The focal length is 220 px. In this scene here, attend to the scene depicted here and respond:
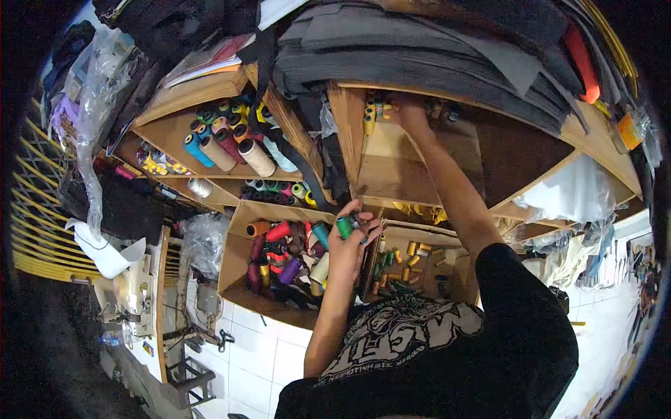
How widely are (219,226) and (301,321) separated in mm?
763

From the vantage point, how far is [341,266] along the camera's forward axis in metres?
0.358

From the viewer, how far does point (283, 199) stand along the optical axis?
2.306 feet

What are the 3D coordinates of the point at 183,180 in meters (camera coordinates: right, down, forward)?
(-0.704, -0.154, 0.770)

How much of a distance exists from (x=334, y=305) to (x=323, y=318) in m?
0.036

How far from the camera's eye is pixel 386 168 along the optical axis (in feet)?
1.576

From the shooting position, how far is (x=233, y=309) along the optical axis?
1.391 metres

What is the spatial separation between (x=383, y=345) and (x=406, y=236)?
0.676m

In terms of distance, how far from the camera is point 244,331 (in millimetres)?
1349

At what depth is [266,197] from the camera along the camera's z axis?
0.705 m

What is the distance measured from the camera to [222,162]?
0.460m

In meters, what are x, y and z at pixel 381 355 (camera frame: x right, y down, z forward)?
(0.052, 0.177, 0.225)

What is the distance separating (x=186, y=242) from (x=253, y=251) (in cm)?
68.2

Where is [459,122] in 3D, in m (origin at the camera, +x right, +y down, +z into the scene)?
(0.334, -0.262, 0.496)

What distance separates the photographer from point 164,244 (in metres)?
0.789

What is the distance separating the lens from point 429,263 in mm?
848

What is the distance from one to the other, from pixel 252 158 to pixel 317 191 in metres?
0.153

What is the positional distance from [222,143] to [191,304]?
1.655 metres
